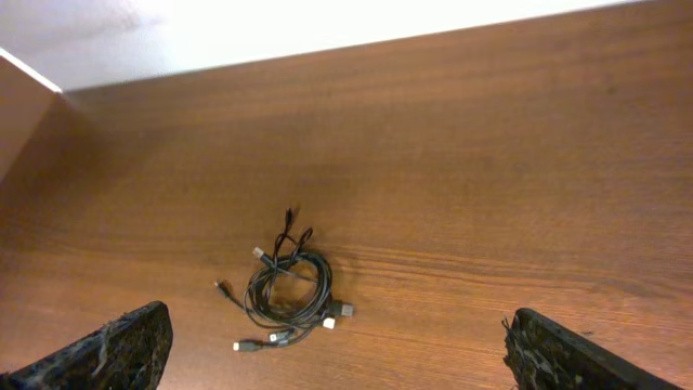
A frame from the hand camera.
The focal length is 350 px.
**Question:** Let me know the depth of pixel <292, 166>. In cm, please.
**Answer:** 56.2cm

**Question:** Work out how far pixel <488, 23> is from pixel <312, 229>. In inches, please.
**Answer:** 17.4in

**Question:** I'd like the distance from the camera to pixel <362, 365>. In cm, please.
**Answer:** 39.5cm

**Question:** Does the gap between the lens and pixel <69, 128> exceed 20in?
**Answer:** Yes

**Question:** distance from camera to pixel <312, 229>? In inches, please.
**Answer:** 19.6in

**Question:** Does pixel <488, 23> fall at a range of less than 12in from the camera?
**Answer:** No

